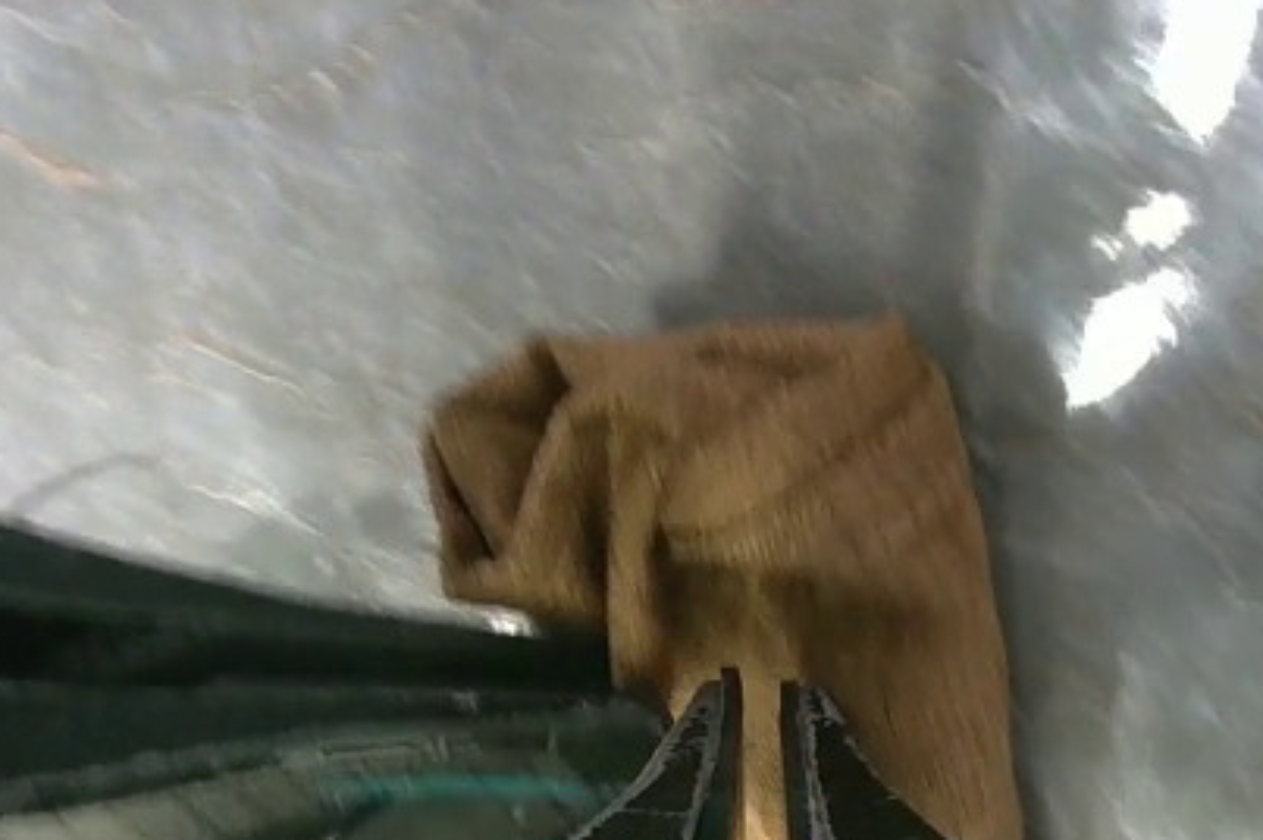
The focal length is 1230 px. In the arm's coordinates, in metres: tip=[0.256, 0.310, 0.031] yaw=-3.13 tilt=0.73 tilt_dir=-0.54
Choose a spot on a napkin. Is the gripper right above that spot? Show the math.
Napkin: at (753, 493)
Where the gripper would land: (761, 710)
Gap right in the image ≈ -0.002 m
Gap up in the image ≈ 0.029 m
Image right, in the arm's axes = (cos(yaw), sin(yaw)) = (cos(-3.13), sin(-3.13)) = (-1.000, -0.012)
Image up, in the arm's axes = (-sin(yaw), cos(yaw)) = (0.012, -1.000)
Move = gap right · image right + gap up · image up = -0.002 · (-1.000, -0.012) + 0.029 · (0.012, -1.000) = (0.002, -0.029) m
New position = tip + move = (0.256, 0.310) + (0.002, -0.029) = (0.258, 0.281) m
Distance to move = √(0.002² + (-0.029)²) = 0.029 m
Lined up (within 0.02 m)? 0.029 ≥ 0.02, so no
